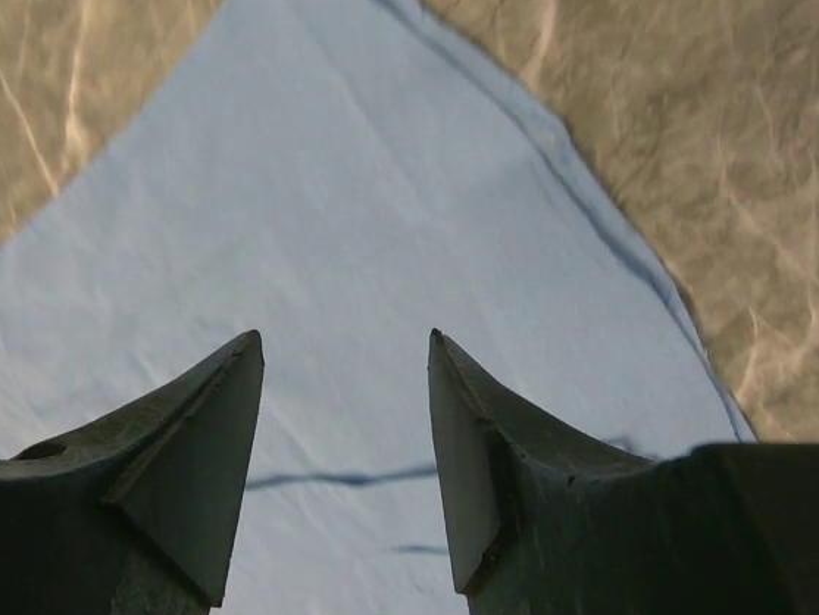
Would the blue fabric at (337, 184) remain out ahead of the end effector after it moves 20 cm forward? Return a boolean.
False
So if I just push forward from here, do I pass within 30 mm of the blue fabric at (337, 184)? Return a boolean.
False
